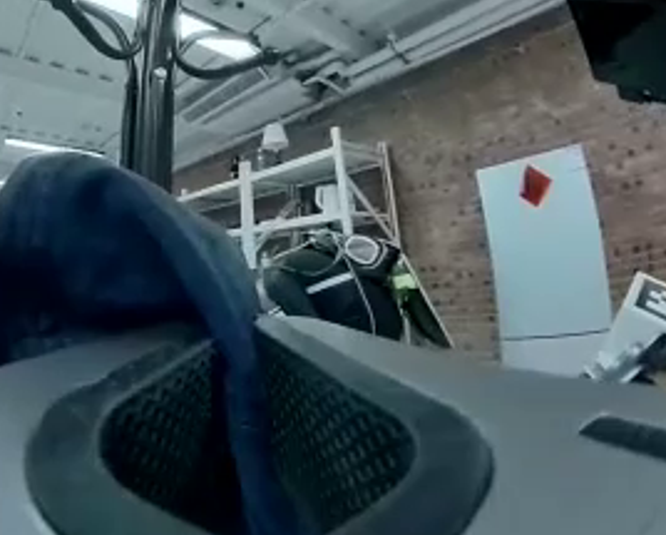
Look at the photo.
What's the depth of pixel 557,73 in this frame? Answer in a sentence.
The estimated depth of pixel 557,73 from the camera is 2.15 meters.

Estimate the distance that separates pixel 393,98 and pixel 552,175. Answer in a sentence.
A string stretched from pixel 393,98 to pixel 552,175 would measure 1.57 meters.

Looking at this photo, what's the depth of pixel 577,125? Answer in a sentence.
In this image, the depth of pixel 577,125 is roughly 2.15 meters.

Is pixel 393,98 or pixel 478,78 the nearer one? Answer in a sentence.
Comparing how far pixel 393,98 and pixel 478,78 are from the camera, the nearer is pixel 478,78.

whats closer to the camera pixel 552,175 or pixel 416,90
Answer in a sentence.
Weighing pixel 552,175 against pixel 416,90 for camera distance, the nearer is pixel 552,175.

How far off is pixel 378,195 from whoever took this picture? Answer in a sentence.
From the lens, pixel 378,195 is about 3.03 meters away.

